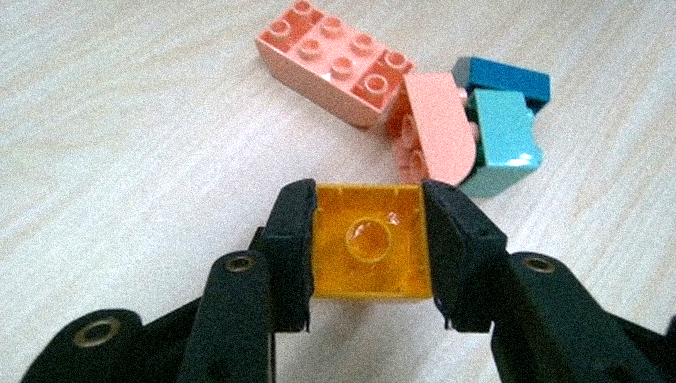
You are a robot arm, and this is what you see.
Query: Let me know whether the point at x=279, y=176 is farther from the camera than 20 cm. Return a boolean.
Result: false
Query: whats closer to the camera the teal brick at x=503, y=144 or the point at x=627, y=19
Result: the teal brick at x=503, y=144
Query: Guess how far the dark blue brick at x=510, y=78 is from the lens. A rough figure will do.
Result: 13 cm
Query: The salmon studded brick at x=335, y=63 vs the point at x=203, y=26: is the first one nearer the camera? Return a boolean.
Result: true
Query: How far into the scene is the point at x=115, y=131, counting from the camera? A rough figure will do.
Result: 15 cm
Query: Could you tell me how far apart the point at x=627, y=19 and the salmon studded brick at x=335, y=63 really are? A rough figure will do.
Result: 18 cm
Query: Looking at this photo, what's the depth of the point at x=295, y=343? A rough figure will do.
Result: 12 cm
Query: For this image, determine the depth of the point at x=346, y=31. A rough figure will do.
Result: 15 cm
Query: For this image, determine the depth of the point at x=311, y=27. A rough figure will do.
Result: 15 cm
